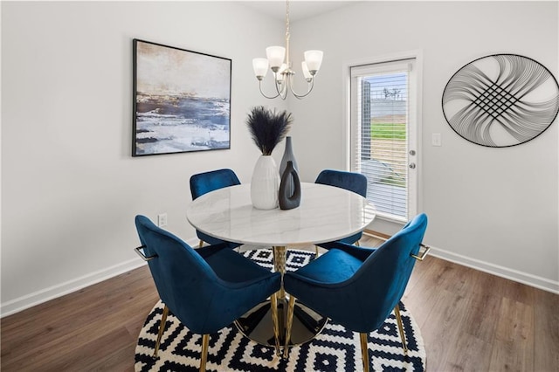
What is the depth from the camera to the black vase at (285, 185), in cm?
176.8
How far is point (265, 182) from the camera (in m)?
1.780
